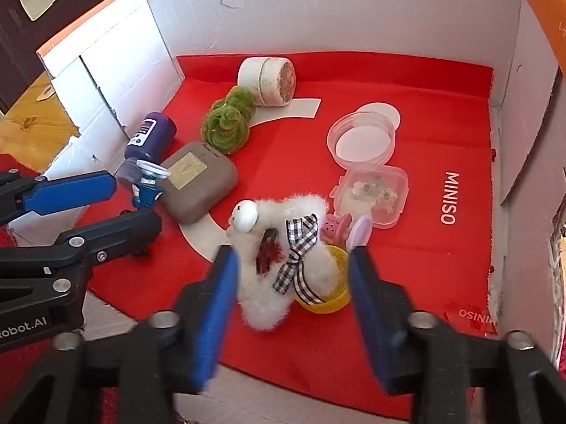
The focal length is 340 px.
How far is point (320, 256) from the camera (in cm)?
13.1
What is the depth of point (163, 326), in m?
0.071
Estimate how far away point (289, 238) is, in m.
0.136
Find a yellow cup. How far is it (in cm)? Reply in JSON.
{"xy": [339, 297], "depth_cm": 13.2}
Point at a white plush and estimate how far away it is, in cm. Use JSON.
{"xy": [264, 307], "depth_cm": 13.1}
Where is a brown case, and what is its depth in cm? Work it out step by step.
Location: (203, 177)
Edges: (162, 207), (222, 154)
Size in the image = √((222 − 162)² + (207 − 154)²) = 80 px
True size ≈ 4.8 cm
Depth = focal length × true size ÷ size in the image = 340 × 4.8 ÷ 80 = 20.4 cm
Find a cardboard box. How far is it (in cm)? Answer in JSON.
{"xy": [473, 7], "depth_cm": 16.1}
